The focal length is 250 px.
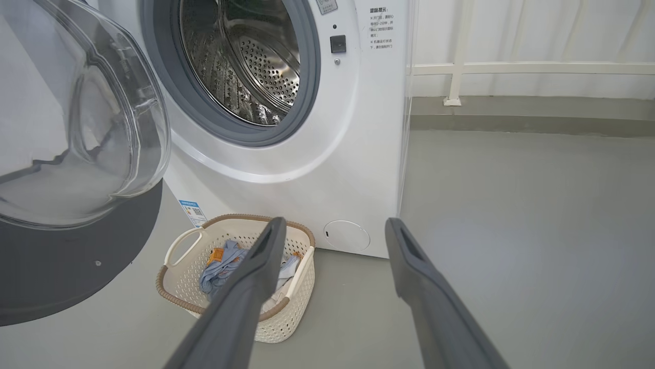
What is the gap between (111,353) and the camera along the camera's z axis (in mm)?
467

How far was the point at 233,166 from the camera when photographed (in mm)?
523

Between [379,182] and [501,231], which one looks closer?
[379,182]

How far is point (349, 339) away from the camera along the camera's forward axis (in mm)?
435

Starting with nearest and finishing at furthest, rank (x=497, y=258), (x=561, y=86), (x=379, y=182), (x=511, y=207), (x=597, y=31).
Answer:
(x=379, y=182) < (x=497, y=258) < (x=511, y=207) < (x=597, y=31) < (x=561, y=86)

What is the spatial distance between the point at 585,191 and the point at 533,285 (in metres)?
0.382

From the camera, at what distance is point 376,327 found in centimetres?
44.5

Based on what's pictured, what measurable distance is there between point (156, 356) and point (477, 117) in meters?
1.187

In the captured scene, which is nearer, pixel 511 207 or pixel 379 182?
pixel 379 182

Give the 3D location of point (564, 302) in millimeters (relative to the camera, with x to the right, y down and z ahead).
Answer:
(421, 207, 427)

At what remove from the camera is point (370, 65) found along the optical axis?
32.2 cm

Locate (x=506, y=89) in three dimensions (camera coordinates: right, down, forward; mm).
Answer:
(740, -395, 1013)

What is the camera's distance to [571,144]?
0.847 metres

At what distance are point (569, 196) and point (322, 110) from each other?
69.8 centimetres

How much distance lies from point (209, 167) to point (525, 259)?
0.683 metres

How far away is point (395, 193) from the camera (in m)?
0.420

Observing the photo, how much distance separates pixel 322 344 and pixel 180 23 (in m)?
0.617

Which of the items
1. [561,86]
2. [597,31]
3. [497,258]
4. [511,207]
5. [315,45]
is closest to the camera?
[315,45]

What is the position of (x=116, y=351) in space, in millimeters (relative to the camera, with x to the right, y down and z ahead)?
(-409, 323, 470)

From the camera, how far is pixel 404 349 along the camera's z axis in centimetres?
40.9

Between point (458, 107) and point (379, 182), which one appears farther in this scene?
point (458, 107)

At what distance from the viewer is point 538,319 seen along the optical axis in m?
0.412

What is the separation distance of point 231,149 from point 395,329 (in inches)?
17.76
